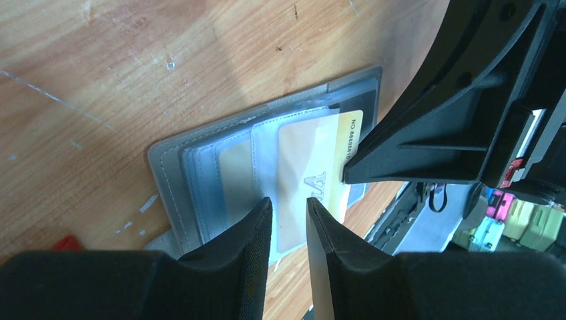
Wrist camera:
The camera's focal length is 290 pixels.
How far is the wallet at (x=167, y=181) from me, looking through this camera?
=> about 11.3 centimeters
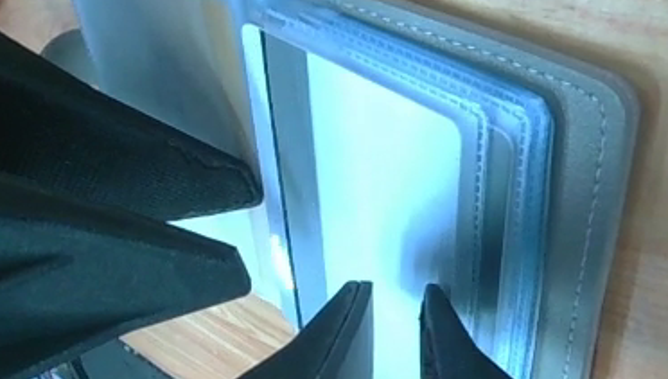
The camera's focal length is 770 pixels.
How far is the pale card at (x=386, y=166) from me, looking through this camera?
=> about 14.5 centimeters
